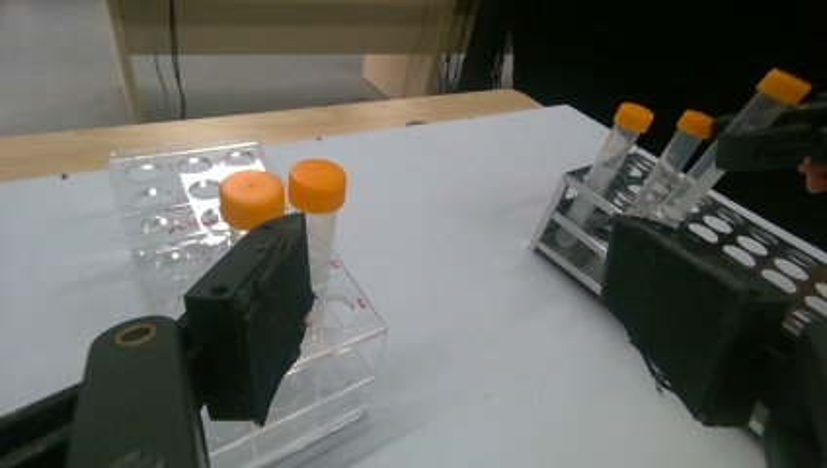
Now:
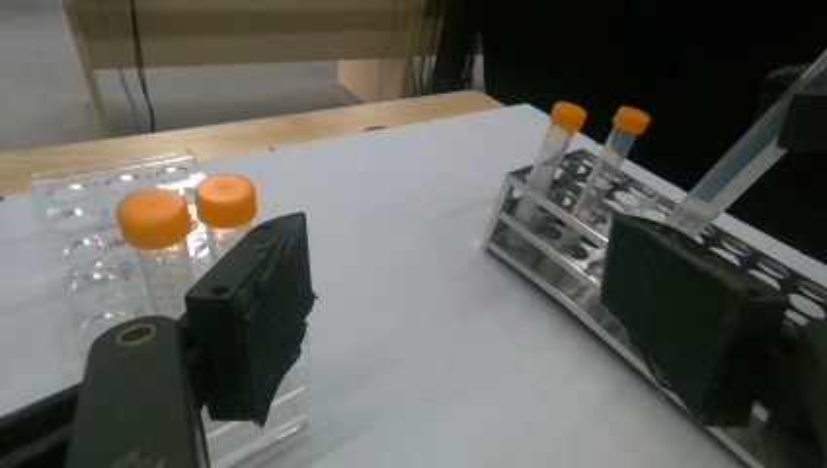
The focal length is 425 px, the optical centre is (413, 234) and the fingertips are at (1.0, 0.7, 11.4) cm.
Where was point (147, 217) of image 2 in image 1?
[249, 198]
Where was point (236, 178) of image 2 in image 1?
[327, 164]
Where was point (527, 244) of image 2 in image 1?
[579, 245]
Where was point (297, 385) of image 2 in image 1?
[366, 375]
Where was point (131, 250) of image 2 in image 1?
[205, 232]
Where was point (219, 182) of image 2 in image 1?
[311, 167]
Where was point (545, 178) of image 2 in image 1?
[603, 179]
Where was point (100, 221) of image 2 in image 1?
[175, 201]
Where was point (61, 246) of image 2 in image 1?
[135, 225]
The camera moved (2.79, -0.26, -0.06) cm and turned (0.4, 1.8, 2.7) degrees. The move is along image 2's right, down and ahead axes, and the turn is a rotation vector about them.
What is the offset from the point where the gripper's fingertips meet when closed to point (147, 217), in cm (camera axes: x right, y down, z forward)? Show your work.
In image 1: (249, 198)
Lens distortion: small
Corrected for the turn = (249, 198) rotated by (-0.4, -1.8, -2.7) degrees = (232, 209)
Parallax in x = 232 - 147 = 85 px
Pixels from centre = 232 - 413 = -181 px
Depth = (focal length · move right - pixels from centre · move ahead) / parallax = (425 · 2.79 - (-181) · (-0.06)) / 85 = (1185.75 - 10.86) / 85 = 1174.89 / 85 = 13.8 cm
Right of the camera = (x - centre x) · depth / focal length = (147 - 413) · 13.8 / 425 = -8.6 cm
Down from the camera = (y - centre y) · depth / focal length = (217 - 234) · 13.8 / 425 = -0.6 cm
Offset = (right, down, depth) - fingertips = (-8.6, -0.6, 13.8) - (1.0, 0.7, 11.4) = (-9.6, -1.3, 2.4) cm
Would the fingertips close on that exact spot? no
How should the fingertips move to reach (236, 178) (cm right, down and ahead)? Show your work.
In image 1: (327, 164)
Lens distortion: small
Corrected for the turn = (327, 164) rotated by (-0.4, -1.8, -2.7) degrees = (310, 171)
Parallax in x = 310 - 236 = 74 px
Pixels from centre = 310 - 413 = -103 px
Depth = (focal length · move right - pixels from centre · move ahead) / parallax = (425 · 2.79 - (-103) · (-0.06)) / 74 = (1185.75 - 6.18) / 74 = 1179.57 / 74 = 15.9 cm
Right of the camera = (x - centre x) · depth / focal length = (236 - 413) · 15.9 / 425 = -6.6 cm
Down from the camera = (y - centre y) · depth / focal length = (178 - 234) · 15.9 / 425 = -2.1 cm
Offset = (right, down, depth) - fingertips = (-6.6, -2.1, 15.9) - (1.0, 0.7, 11.4) = (-7.6, -2.8, 4.5) cm
Would the fingertips close on that exact spot? no
